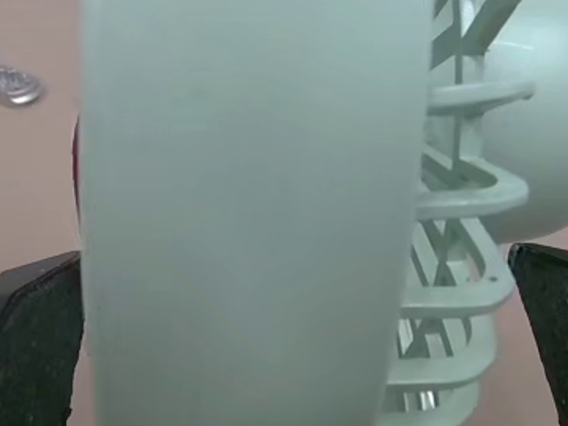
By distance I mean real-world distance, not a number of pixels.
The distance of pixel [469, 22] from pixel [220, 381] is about 2.0 in.
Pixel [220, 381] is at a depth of 2.4 in.
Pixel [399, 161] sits 2.3 in from the camera.
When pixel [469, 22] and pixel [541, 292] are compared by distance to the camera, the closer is pixel [469, 22].
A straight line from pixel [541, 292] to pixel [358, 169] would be 2.1 in long.
